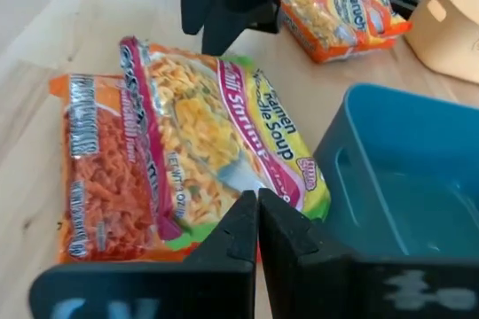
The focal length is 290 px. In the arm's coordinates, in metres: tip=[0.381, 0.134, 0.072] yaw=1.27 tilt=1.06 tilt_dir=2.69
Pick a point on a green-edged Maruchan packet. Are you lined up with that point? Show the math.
Green-edged Maruchan packet: at (222, 143)
Where the gripper would land, going straight down: (209, 272)
Gap right in the image ≈ -0.007 m (as if seen from straight overhead; perspective puts the point's pixel right of the landing spot)
Gap up in the image ≈ 0.052 m
Image right, in the arm's axes = (cos(yaw), sin(yaw)) = (cos(1.27), sin(1.27)) = (0.296, 0.955)
Image up, in the arm's axes = (-sin(yaw), cos(yaw)) = (-0.955, 0.296)
Move = gap right × image right + gap up × image up = -0.007 × (0.296, 0.955) + 0.052 × (-0.955, 0.296) = (-0.052, 0.009) m
Goal = tip + move = (0.381, 0.134) + (-0.052, 0.009) = (0.329, 0.143) m
Distance to move = √((-0.052)² + 0.009²) = 0.053 m
Lined up (within 0.02 m)? 0.053 ≥ 0.02, so no
